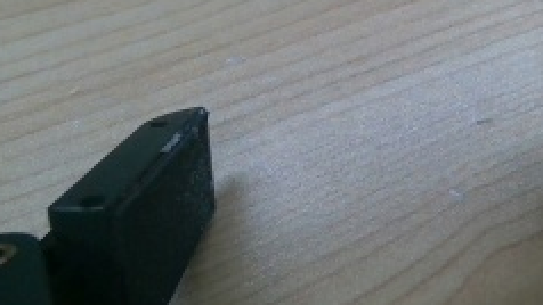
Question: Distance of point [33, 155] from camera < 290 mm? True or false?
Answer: true

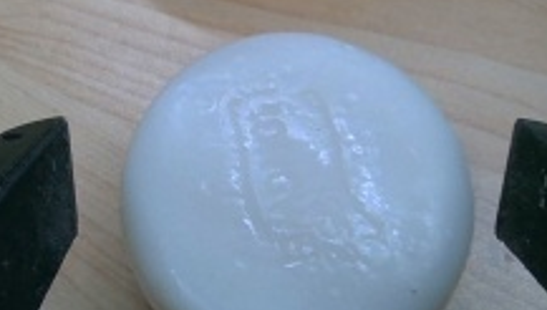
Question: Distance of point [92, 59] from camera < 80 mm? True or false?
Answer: false

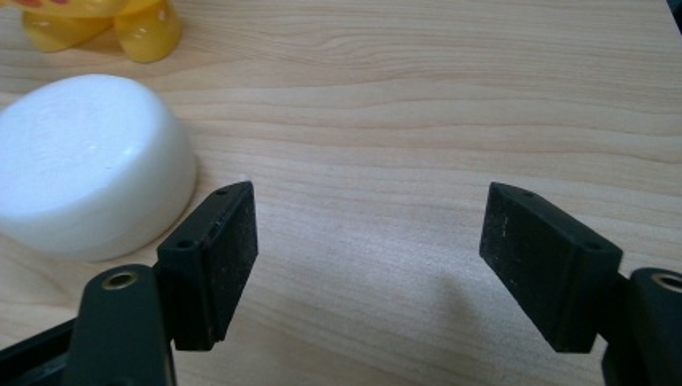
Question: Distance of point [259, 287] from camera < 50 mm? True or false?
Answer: false

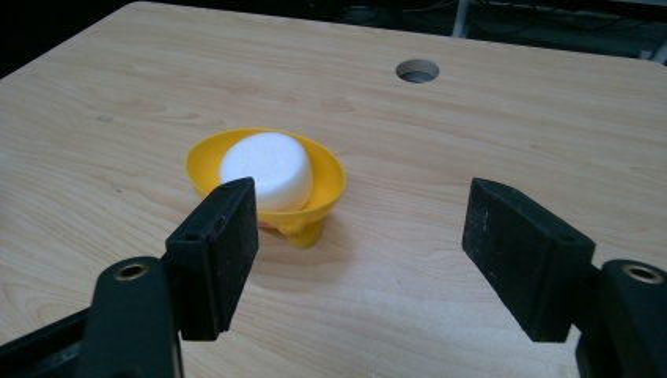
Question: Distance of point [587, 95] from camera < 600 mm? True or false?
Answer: true

